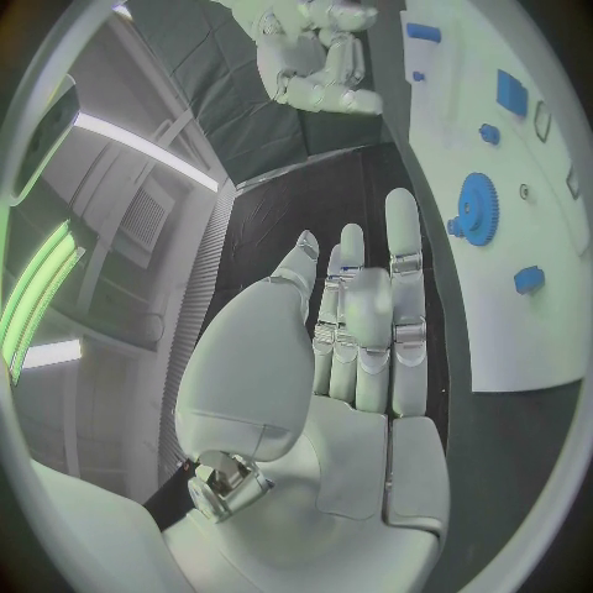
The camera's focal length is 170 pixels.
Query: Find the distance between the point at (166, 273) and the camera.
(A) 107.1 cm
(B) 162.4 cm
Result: (B)
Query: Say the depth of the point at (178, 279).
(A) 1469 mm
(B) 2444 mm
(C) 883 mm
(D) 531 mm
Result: (A)
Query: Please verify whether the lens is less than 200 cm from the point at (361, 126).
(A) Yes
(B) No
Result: (A)
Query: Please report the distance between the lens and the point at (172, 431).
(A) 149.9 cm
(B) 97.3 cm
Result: (B)
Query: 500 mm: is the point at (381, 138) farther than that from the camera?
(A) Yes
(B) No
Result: (A)
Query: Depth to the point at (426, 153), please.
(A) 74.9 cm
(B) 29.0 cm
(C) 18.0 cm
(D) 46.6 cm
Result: (C)
